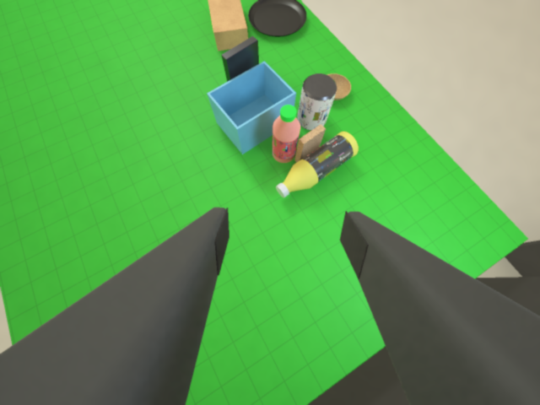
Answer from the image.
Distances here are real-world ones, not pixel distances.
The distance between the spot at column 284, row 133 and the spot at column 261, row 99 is 218 mm.
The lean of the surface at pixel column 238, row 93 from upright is 0°.
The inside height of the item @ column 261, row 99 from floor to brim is 94 mm.
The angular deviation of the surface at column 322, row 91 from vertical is 90°.
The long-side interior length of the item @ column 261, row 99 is 147 mm.
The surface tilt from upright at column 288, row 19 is 90°.
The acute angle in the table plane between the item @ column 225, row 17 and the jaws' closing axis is 77°.
